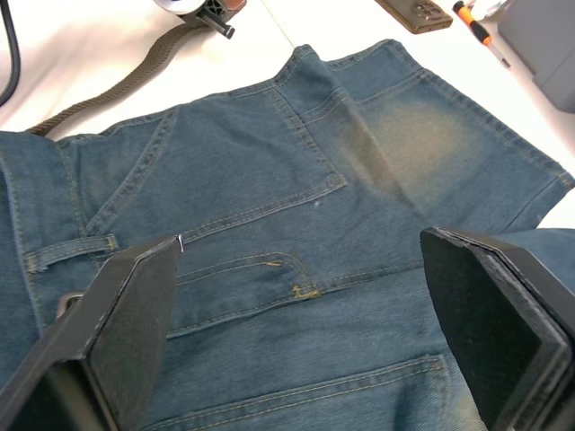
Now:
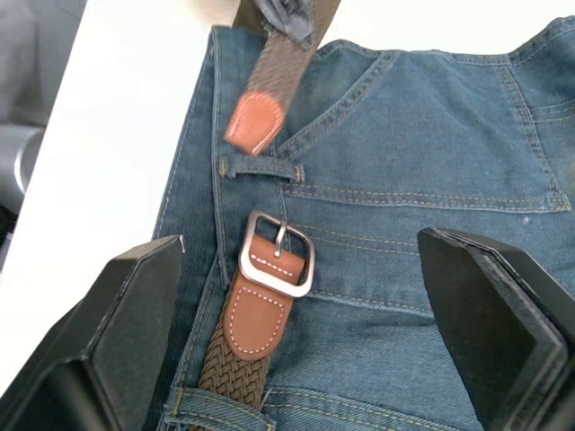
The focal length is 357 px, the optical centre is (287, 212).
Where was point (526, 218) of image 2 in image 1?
[317, 202]
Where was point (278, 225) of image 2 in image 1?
hidden
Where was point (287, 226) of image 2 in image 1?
hidden
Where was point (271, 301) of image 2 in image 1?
hidden
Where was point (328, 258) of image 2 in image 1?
hidden
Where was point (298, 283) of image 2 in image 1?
hidden
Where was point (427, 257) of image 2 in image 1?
on the gripper
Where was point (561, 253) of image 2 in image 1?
[347, 219]
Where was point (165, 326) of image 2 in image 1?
on the gripper
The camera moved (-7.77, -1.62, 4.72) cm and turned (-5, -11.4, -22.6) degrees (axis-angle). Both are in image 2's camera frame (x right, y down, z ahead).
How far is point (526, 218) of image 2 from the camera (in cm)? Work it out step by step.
In image 1: (317, 202)
Lens distortion: small
With the camera's turn undone = (317, 202) rotated by (5, 11.4, 22.6) degrees = (397, 198)
Shift in x = 397 − 526 = -129 px
Pixels from centre = 397 − 287 = 110 px
Depth = (focal length × move right − pixels from centre × move ahead) ÷ shift = (357 × (-7.77) − 110 × 4.72) ÷ (-129) = (-2773.89 − 519.2) ÷ (-129) = -3293.09 ÷ (-129) = 25.5 cm
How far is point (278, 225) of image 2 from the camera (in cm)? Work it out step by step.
In image 1: hidden, so can't triangulate
Estimated depth ≈ 20.3 cm
